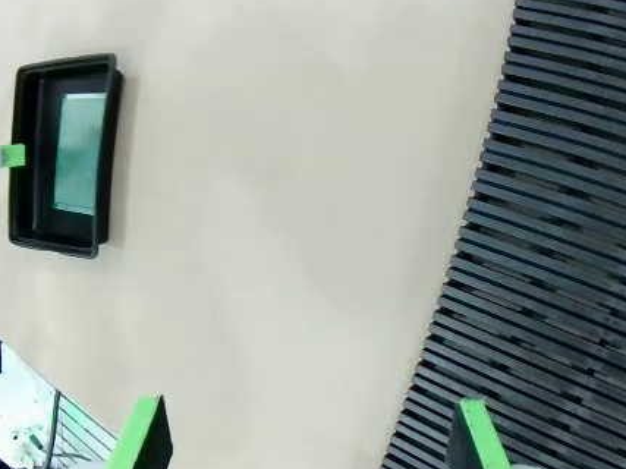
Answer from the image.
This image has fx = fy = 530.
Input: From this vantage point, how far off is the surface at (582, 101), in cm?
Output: 22.9 cm
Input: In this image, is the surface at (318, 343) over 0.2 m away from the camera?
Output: yes
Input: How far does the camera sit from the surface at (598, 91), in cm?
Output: 22.4 cm
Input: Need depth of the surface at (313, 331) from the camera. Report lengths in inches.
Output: 13.7 in
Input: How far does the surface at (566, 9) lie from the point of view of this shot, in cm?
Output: 23.0 cm
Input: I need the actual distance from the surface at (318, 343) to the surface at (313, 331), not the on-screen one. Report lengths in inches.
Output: 0.3 in
